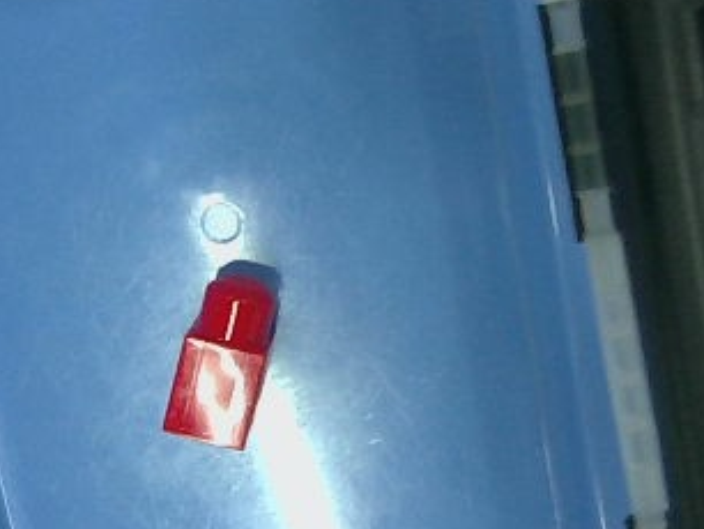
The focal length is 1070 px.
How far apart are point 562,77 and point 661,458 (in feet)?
0.283

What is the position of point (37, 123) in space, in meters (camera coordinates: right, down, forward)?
(-0.119, -0.054, 0.399)

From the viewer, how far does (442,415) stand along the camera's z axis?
417mm

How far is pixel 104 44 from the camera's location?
1.289ft

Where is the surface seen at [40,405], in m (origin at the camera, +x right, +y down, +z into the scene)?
(-0.123, 0.056, 0.419)

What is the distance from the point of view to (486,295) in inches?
16.07

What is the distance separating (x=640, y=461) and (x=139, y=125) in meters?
0.234

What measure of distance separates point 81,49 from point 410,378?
0.177 meters

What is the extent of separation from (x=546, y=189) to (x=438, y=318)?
6.5cm

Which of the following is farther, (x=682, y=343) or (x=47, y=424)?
(x=47, y=424)

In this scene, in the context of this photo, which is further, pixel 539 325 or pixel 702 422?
pixel 539 325

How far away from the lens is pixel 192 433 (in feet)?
1.269

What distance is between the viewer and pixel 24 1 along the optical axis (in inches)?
15.34

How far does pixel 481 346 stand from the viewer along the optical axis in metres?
0.412

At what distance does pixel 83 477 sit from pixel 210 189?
12.6 cm

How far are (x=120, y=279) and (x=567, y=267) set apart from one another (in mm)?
168

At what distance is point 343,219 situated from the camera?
40.4 centimetres

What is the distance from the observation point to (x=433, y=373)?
414mm

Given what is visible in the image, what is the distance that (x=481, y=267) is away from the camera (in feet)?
1.333

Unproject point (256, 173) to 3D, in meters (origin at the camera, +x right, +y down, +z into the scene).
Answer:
(-0.036, -0.034, 0.402)
